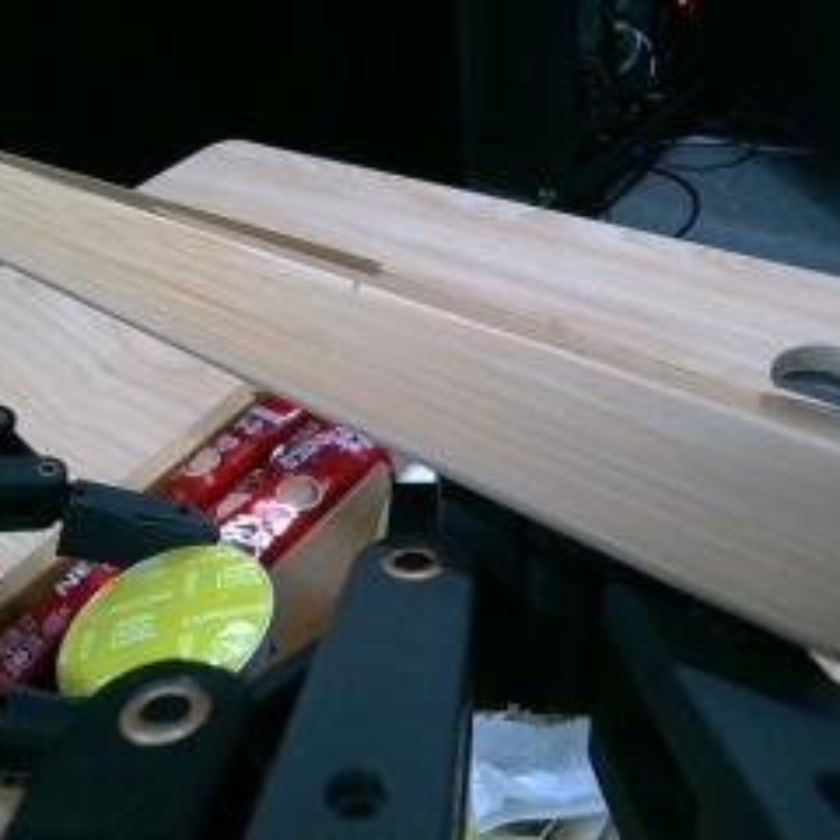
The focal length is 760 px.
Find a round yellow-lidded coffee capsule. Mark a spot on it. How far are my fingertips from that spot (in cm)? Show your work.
Where the fingertips would meet: at (496, 464), depth ≈ 11.2 cm
Round yellow-lidded coffee capsule: at (183, 607), depth ≈ 18.8 cm
Forward = object depth - fingertip depth = 18.8 - 11.2 = 7.6 cm
Right of the fingertips ≈ -7.1 cm
Down from the fingertips ≈ 4.0 cm
Straight-line distance = sqrt(forward^2 + right^2 + down^2) = sqrt(7.6^2 + (-7.1)^2 + 4.0^2) = 11.1 cm
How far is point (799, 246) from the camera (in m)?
1.531
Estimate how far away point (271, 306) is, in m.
0.077
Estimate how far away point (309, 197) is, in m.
0.575
